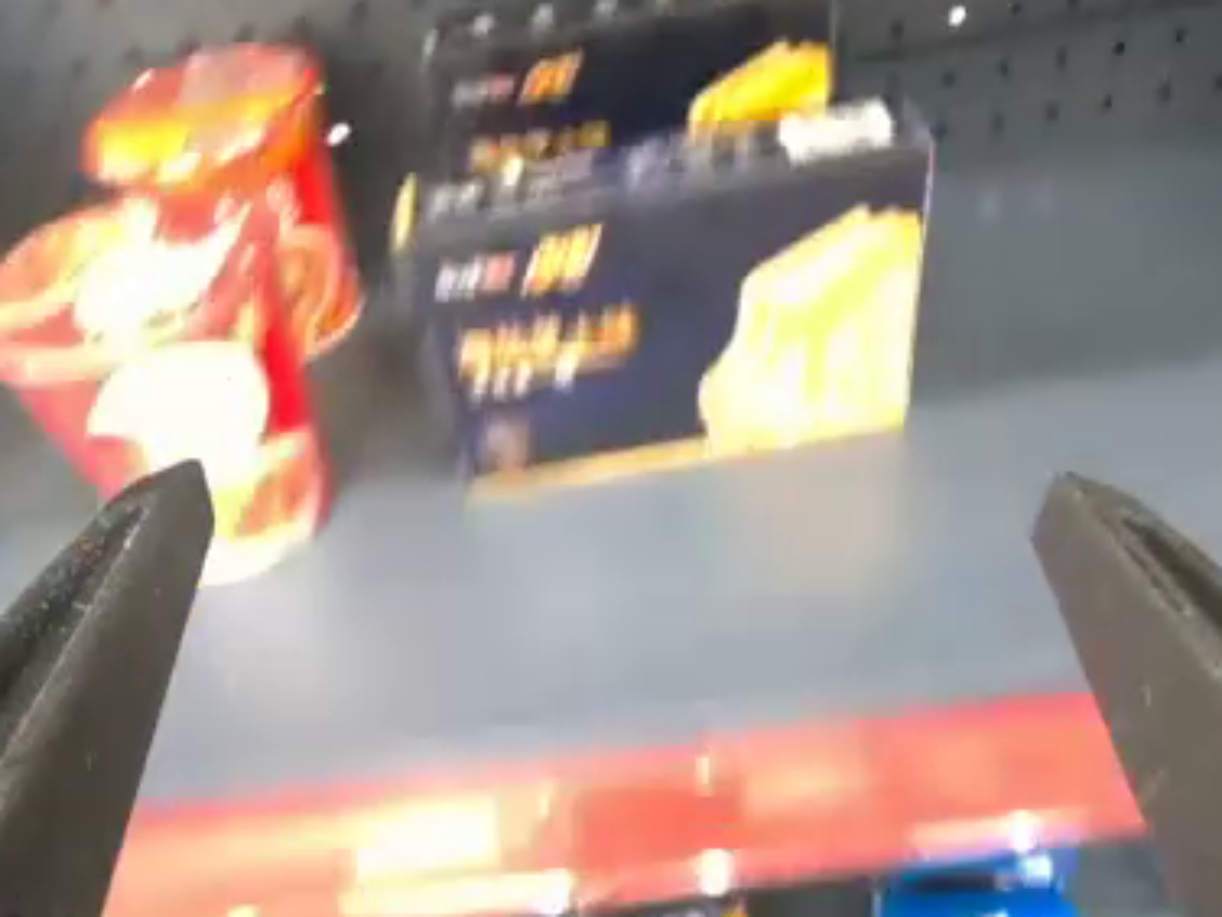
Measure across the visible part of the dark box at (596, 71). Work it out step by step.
Real size: about 15.8 cm
Edge pixels: (429, 101), (832, 31)
Size in the image = sqrt((832 - 429)^2 + (101 - 31)^2) = 409 px
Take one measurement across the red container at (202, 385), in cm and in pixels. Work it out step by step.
Real size: about 7.7 cm
Edge pixels: (37, 416), (299, 367)
Size in the image = sqrt((299 - 37)^2 + (416 - 367)^2) = 267 px
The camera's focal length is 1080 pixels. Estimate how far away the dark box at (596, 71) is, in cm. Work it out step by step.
Distance from the camera = focal length * real size / size in the image = 1080 * 15.8 / 409 = 41.7 cm
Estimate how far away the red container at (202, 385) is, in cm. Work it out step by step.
Distance from the camera = focal length * real size / size in the image = 1080 * 7.7 / 267 = 31.1 cm
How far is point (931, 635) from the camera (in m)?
0.31
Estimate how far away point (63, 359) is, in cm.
29.5
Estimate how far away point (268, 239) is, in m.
0.32
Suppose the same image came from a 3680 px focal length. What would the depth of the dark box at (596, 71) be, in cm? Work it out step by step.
Distance from the camera = focal length * real size / size in the image = 3680 * 15.8 / 409 = 142.2 cm
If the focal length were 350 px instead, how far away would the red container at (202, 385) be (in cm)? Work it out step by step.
Distance from the camera = focal length * real size / size in the image = 350 * 7.7 / 267 = 10.1 cm
